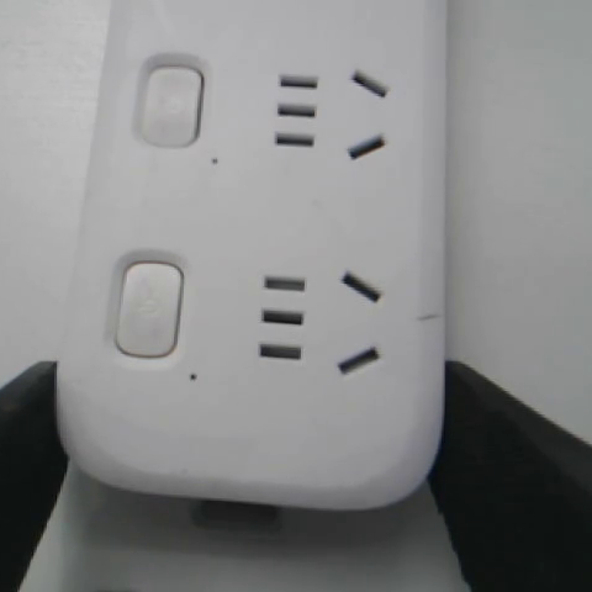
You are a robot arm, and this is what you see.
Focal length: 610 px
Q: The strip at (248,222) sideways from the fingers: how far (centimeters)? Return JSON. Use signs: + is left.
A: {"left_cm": 0.1}
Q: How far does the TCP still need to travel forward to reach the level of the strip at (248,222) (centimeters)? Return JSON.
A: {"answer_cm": 0.6}
